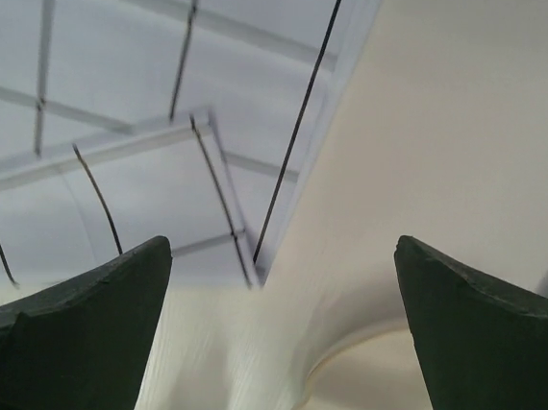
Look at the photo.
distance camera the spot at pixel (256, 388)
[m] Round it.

Approx. 0.35 meters

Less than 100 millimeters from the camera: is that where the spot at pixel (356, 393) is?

No

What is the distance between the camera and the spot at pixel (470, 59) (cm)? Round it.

Approx. 24 centimeters

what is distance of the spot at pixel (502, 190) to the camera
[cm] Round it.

Approx. 28 centimeters

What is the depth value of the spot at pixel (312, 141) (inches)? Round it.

Approx. 10 inches

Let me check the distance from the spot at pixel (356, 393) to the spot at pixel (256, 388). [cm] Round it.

Approx. 9 centimeters

